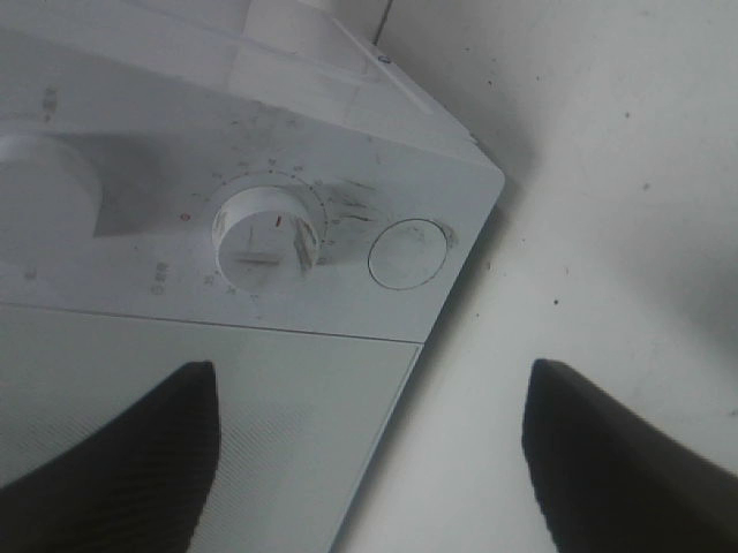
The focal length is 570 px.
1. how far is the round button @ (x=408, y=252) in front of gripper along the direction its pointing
12.7 centimeters.
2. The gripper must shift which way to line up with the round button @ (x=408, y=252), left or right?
Right.
